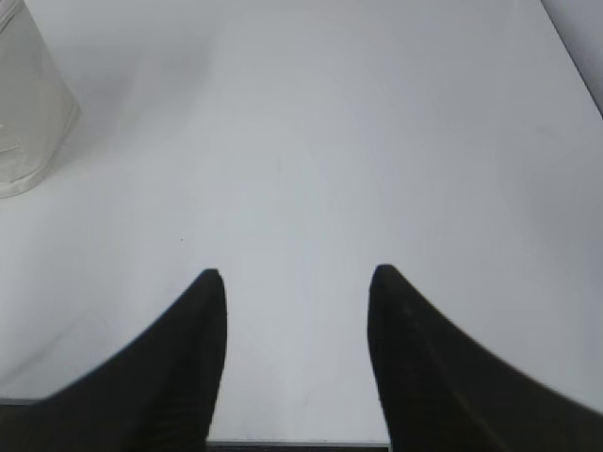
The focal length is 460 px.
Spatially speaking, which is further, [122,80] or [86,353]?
[122,80]

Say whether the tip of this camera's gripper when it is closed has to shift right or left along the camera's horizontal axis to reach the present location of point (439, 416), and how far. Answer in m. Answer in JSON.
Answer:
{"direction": "right", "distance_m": 0.021}

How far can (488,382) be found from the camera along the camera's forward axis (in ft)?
0.230

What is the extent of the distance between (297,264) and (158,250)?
116mm

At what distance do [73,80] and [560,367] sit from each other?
53.9cm

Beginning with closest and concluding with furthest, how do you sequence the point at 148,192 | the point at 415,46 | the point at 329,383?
the point at 329,383 → the point at 148,192 → the point at 415,46

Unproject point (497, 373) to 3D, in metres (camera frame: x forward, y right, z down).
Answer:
(0.073, 0.030, 0.026)

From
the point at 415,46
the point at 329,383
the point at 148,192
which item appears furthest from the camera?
the point at 415,46

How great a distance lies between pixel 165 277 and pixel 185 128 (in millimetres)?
168

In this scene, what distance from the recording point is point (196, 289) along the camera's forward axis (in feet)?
0.340

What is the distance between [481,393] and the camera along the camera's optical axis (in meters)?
0.067

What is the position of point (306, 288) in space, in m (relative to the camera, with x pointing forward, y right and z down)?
(0.363, 0.002, 0.063)

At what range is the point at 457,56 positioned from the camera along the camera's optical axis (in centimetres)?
52.8

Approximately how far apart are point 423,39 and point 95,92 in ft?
1.237

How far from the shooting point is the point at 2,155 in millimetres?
391

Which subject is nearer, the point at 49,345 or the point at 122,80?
the point at 49,345

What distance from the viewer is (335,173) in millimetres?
431

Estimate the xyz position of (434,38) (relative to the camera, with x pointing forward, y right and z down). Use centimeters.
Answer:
(54.9, 15.5, -20.2)

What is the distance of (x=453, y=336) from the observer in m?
0.085

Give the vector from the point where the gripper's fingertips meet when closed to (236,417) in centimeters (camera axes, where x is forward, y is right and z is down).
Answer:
(18.8, -4.3, 11.4)

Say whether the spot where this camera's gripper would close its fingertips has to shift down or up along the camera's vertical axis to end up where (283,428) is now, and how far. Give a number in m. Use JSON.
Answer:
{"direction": "down", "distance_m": 0.119}

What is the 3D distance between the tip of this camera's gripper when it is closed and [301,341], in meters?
0.229

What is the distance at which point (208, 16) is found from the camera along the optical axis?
0.587 m

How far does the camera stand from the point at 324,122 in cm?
47.1

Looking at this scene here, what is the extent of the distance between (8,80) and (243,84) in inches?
8.74

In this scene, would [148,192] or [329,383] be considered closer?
[329,383]

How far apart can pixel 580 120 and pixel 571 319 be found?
22.3 centimetres
